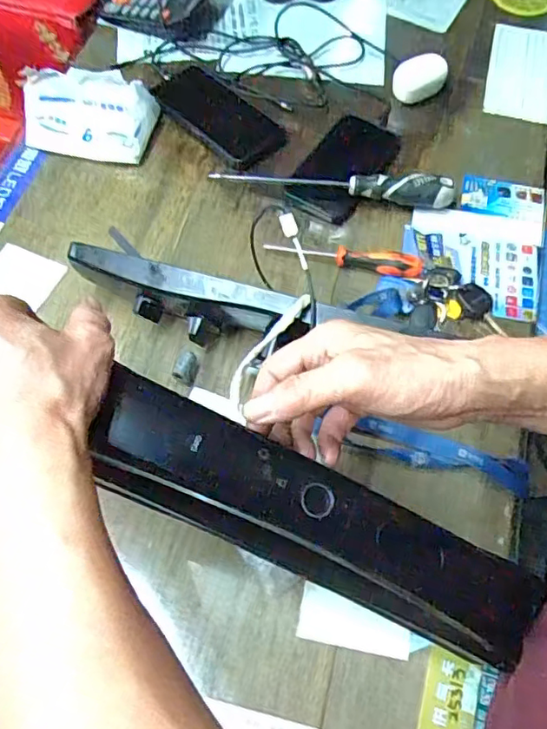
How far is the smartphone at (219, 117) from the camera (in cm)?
66.4
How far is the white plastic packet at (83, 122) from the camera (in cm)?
63.1
